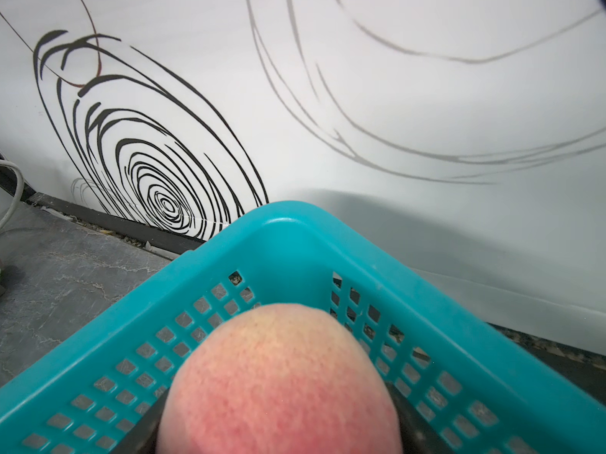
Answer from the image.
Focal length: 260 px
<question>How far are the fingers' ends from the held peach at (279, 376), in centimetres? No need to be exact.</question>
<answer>about 4 centimetres</answer>
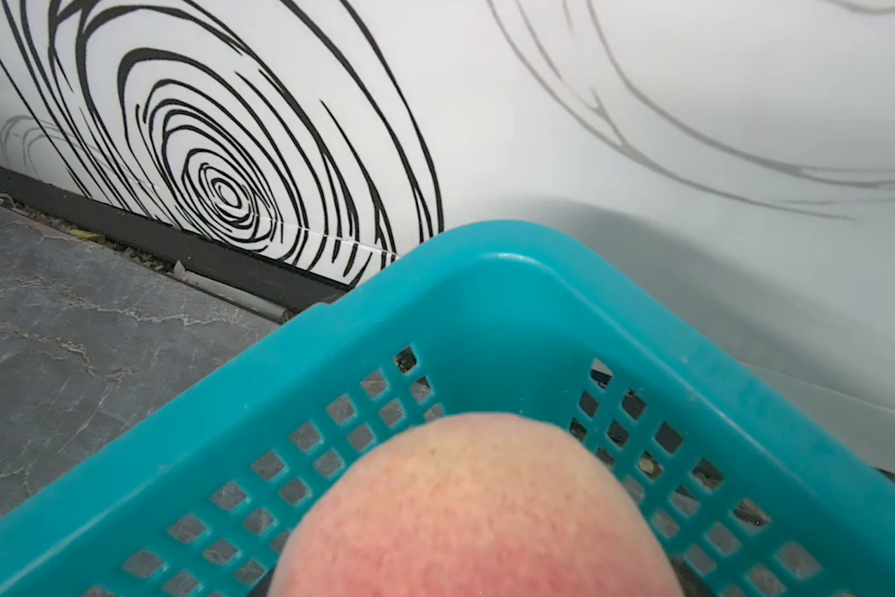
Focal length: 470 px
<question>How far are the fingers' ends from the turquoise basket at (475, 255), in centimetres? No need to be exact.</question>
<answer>about 6 centimetres</answer>
